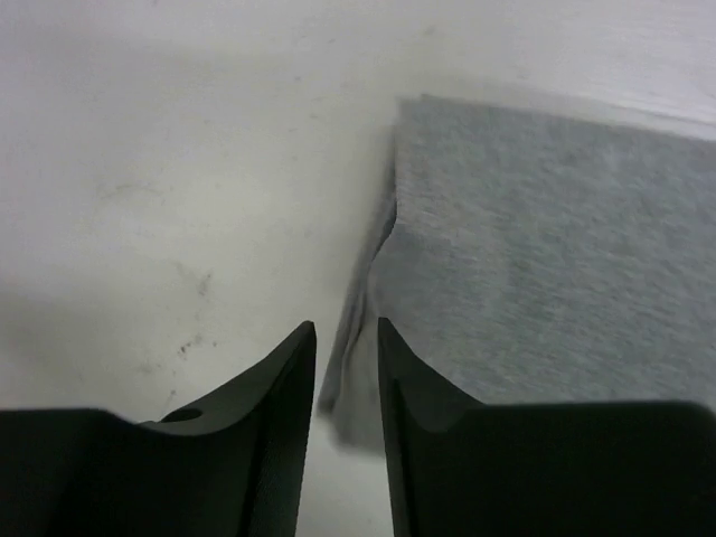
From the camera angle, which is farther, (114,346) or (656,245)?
(114,346)

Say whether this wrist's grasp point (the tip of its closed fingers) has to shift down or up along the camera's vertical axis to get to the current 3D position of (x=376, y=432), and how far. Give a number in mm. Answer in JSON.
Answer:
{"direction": "down", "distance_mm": 74}

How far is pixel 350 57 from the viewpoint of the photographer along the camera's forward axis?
0.796ft

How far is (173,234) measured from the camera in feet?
0.96

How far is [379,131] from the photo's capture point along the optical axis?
242 millimetres

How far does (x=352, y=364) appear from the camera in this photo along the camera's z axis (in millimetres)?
240

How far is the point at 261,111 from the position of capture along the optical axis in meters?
0.26

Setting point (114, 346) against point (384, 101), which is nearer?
point (384, 101)

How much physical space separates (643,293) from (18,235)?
42.0 centimetres

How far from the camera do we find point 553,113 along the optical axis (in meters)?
0.21

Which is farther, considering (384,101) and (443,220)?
(384,101)

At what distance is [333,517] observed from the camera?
0.904 feet

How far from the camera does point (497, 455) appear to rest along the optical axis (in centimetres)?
3.1

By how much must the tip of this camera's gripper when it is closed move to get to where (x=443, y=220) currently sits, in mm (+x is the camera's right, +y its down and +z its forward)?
(46, -45, 67)

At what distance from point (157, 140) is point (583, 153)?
0.26 m

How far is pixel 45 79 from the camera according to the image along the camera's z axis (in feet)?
1.04

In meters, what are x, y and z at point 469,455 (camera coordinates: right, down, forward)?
(0.009, 0.015, 0.037)

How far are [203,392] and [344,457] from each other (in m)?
0.11

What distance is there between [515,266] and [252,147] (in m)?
0.17

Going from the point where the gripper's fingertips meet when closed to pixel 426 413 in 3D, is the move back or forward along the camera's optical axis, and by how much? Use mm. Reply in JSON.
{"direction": "back", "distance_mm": 75}

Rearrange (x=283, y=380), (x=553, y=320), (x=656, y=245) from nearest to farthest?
(x=283, y=380)
(x=656, y=245)
(x=553, y=320)

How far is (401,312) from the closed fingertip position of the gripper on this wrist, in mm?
86

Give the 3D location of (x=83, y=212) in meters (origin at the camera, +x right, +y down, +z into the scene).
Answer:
(-0.201, -0.044, 0.317)

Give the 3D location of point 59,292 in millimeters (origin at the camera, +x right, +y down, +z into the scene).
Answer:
(-229, 15, 333)

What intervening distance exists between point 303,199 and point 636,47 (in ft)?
0.59

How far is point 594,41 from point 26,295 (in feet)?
1.38

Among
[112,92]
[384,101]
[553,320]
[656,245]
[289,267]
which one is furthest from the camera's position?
[112,92]
